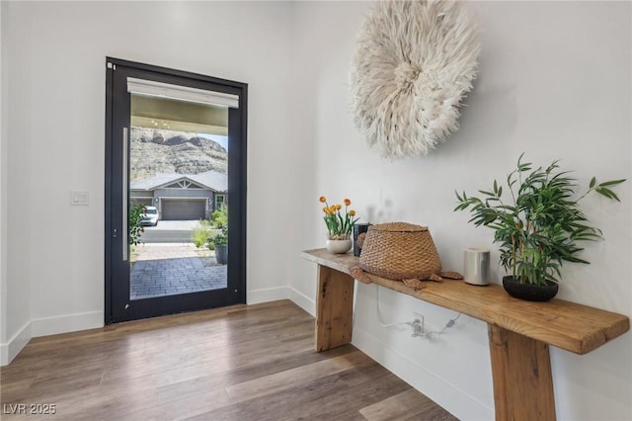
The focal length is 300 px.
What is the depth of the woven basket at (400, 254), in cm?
132.9
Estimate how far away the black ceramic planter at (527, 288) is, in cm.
102.1
